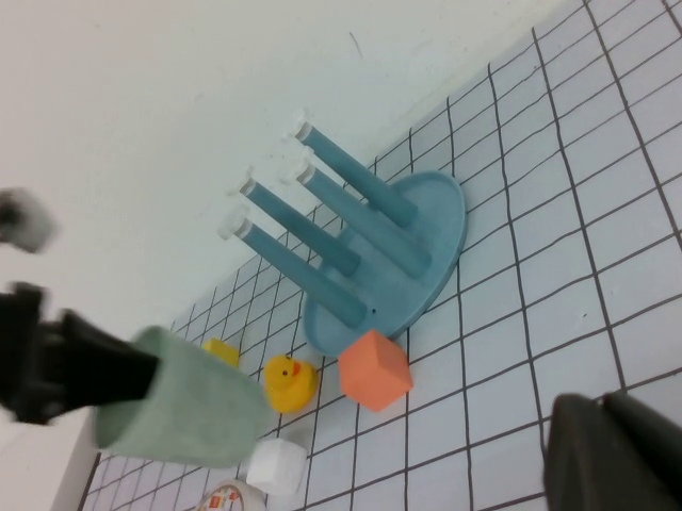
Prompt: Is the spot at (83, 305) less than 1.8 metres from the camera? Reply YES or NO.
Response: YES

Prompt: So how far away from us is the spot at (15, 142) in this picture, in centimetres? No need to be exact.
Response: about 67 centimetres

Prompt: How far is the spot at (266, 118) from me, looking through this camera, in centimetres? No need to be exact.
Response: about 63 centimetres

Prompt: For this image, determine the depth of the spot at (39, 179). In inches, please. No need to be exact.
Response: about 28 inches

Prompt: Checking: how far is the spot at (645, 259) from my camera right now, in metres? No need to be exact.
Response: about 0.35 metres

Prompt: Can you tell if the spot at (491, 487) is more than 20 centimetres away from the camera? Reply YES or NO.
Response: YES

